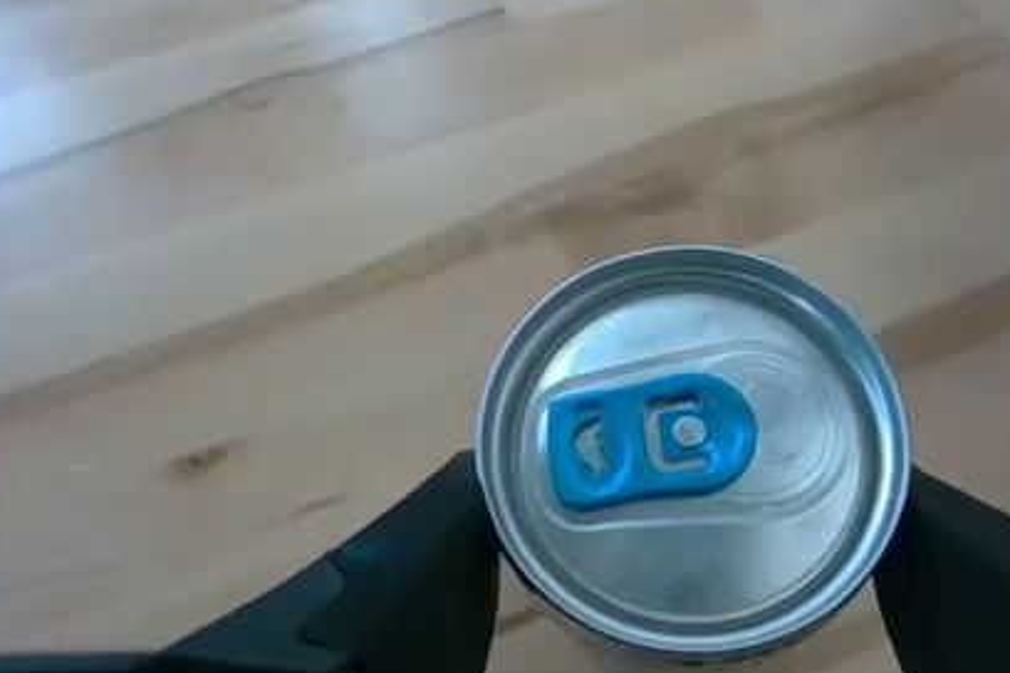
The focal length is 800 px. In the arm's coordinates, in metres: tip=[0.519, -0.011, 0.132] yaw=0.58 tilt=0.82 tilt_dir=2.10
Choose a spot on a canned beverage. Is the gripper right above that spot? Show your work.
Canned beverage: pixel (694, 456)
Going straight down, the gripper lands at: (685, 490)
Error right in the picture ≈ -0.001 m
Error up in the picture ≈ 0.000 m
Picture right, in the arm's axes = (cos(yaw), sin(yaw)) = (cos(0.58), sin(0.58)) = (0.836, 0.548)
Picture up, in the arm's axes = (-sin(yaw), cos(yaw)) = (-0.548, 0.836)
Move = error right × picture right + error up × picture up = -0.001 × (0.836, 0.548) + 0.000 × (-0.548, 0.836) = (-0.001, -0.001) m
New position = tip + move = (0.519, -0.011) + (-0.001, -0.001) = (0.518, -0.012) m
Length of the move = √((-0.001)² + (-0.001)²) = 0.001 m
Lined up (within 0.02 m)? 0.001 < 0.02, so yes
